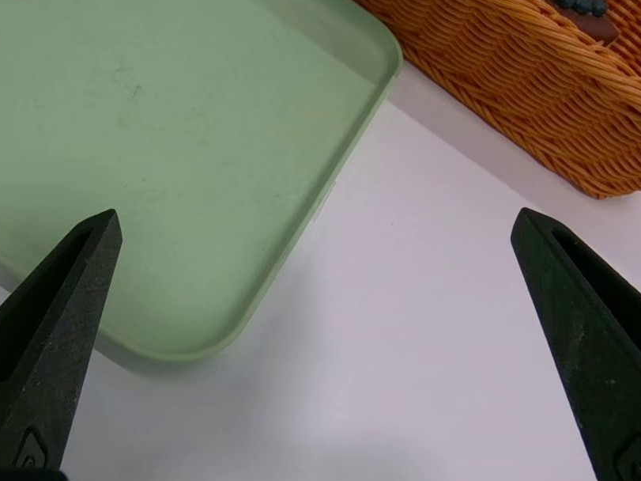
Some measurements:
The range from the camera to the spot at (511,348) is 11 in.
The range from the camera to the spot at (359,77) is 13 in.
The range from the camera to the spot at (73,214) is 8 in.
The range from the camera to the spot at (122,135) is 9 in.
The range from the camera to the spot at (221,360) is 8 in.
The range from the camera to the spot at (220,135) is 10 in.
